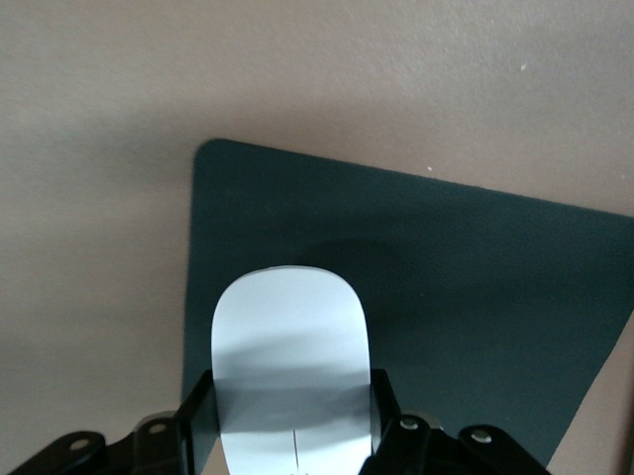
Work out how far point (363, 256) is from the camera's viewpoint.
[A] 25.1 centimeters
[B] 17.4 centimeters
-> [B]
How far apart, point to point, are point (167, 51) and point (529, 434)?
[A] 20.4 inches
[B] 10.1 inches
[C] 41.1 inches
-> [B]
